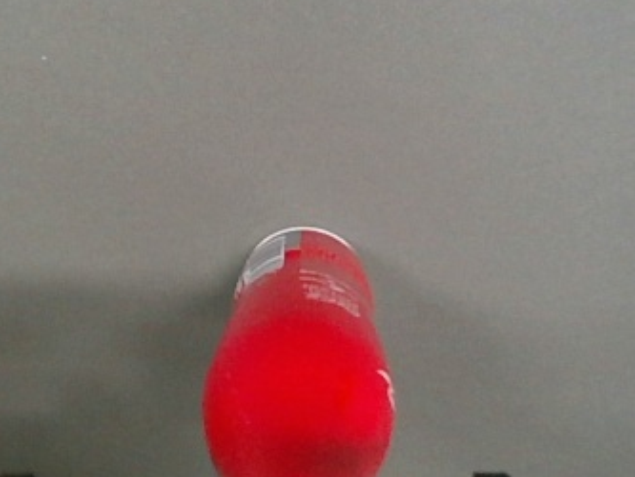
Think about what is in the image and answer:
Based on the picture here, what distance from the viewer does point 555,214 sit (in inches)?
11.61

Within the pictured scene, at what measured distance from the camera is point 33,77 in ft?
0.905

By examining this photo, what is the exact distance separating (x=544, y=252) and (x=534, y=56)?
77 mm

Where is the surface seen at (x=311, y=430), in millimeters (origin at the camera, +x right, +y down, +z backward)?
(-1, 43, -164)

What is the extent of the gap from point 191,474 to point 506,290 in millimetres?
154

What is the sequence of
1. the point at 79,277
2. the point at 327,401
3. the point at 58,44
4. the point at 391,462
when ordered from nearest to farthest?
the point at 327,401
the point at 58,44
the point at 79,277
the point at 391,462

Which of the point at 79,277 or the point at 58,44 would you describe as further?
the point at 79,277

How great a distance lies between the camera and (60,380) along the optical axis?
30.4cm

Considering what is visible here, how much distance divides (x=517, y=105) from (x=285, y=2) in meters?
0.097

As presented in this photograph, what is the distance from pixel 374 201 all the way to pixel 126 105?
10.3cm

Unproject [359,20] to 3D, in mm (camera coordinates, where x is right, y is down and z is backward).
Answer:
(16, -82, -275)

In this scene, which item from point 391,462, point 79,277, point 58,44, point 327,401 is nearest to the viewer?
point 327,401

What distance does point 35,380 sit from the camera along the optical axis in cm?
30.4

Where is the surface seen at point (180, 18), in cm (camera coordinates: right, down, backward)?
(-5.1, -8.3, -27.3)

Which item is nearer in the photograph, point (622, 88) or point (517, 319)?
point (622, 88)

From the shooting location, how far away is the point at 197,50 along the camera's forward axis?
27.6 centimetres

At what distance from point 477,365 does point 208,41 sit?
17.0 cm

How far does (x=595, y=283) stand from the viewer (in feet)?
0.991

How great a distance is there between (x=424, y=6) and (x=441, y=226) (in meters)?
0.084

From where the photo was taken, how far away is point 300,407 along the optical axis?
168 mm

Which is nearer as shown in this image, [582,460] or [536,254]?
[536,254]

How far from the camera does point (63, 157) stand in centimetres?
28.3

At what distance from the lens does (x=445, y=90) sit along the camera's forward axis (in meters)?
0.282
